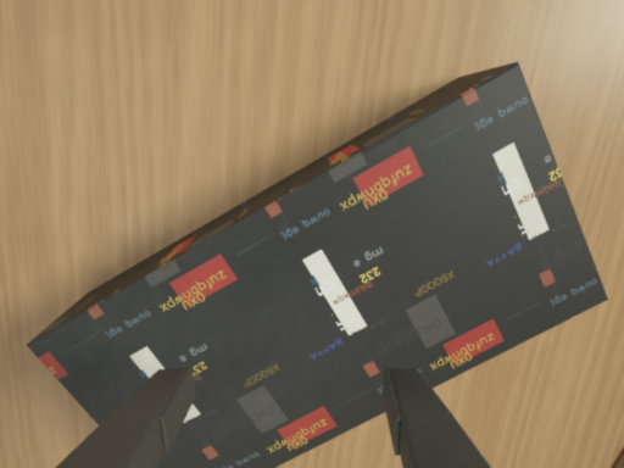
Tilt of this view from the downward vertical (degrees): 16
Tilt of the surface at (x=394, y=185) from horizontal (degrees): 0
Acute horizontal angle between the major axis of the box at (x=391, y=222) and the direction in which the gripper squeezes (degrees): 28
